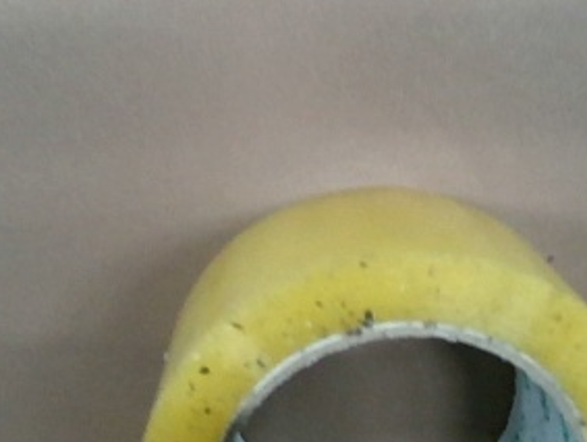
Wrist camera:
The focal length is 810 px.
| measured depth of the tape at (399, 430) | 212 mm |
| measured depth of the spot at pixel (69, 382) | 209 mm |
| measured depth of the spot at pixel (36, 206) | 195 mm |
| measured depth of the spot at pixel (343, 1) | 183 mm |
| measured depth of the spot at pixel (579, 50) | 187 mm |
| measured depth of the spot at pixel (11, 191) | 194 mm |
